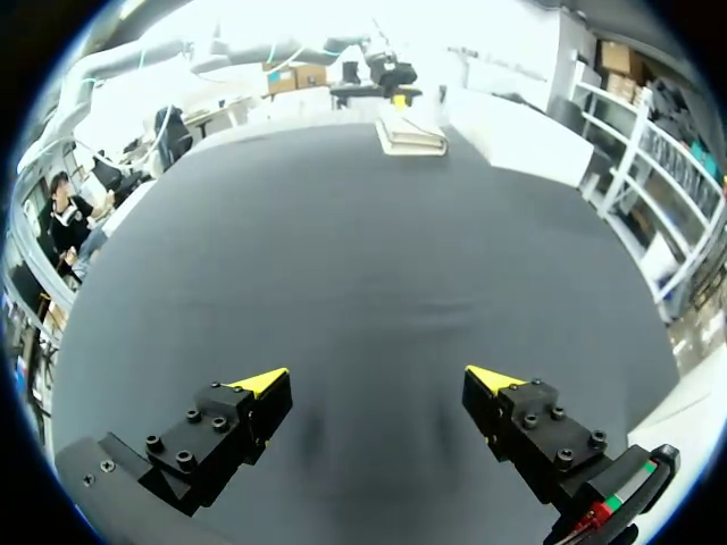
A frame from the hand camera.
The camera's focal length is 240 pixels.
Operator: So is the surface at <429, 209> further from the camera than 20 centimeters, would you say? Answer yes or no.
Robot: yes
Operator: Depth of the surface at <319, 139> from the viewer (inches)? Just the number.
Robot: 20.8
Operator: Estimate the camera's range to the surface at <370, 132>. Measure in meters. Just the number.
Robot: 0.557
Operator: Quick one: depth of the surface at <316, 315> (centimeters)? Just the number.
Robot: 22.5
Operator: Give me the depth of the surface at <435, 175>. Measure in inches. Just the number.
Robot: 15.9
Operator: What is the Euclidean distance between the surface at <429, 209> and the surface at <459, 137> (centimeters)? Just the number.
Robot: 42.4
